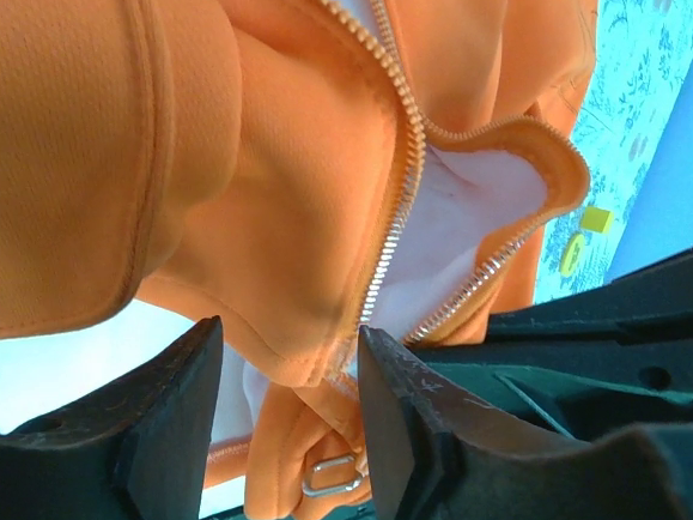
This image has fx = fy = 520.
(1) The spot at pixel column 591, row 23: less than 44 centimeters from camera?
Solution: Yes.
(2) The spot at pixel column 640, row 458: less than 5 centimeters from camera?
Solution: Yes.
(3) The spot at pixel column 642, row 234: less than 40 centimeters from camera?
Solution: No.
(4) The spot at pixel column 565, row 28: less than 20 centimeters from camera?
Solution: No.
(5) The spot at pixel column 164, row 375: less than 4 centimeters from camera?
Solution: No.
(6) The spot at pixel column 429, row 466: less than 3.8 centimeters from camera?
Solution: No.
